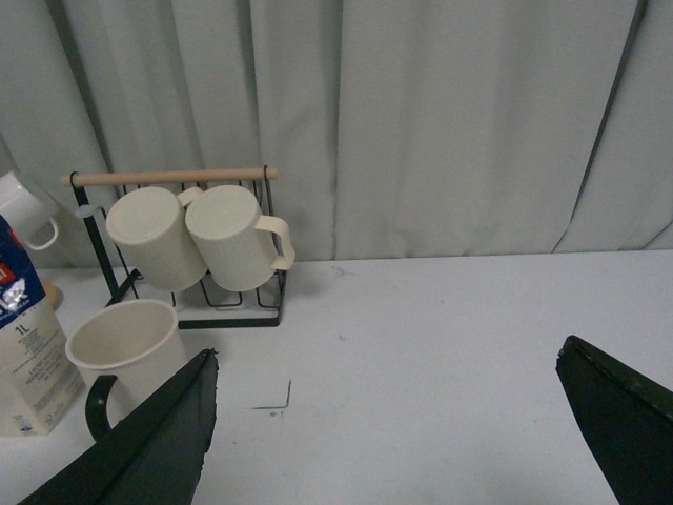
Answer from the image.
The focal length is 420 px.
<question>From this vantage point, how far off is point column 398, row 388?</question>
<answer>It's about 42.2 centimetres away.</answer>
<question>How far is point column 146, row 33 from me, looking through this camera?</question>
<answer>43.9 centimetres or so.</answer>
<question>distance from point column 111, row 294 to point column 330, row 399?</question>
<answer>Around 32.1 centimetres.</answer>
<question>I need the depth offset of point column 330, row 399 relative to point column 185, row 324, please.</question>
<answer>I'd say -9.4 centimetres.</answer>
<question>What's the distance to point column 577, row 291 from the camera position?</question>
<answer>I'd say 55.7 centimetres.</answer>
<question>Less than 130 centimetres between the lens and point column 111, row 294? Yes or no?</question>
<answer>Yes</answer>
